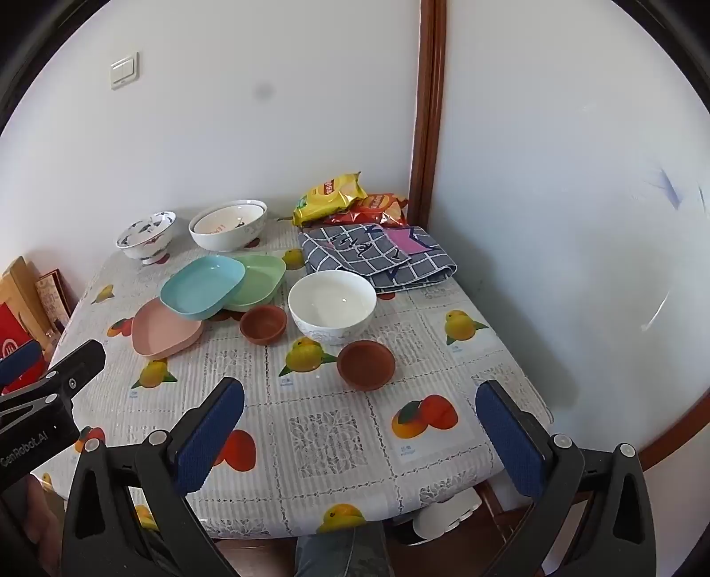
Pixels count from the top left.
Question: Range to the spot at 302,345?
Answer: ~38.7 cm.

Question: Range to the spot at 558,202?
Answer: ~35.8 cm.

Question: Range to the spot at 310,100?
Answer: ~54.7 cm.

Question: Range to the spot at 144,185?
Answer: ~52.5 cm.

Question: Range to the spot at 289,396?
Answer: ~32.1 cm.

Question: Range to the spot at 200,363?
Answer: ~34.6 cm.

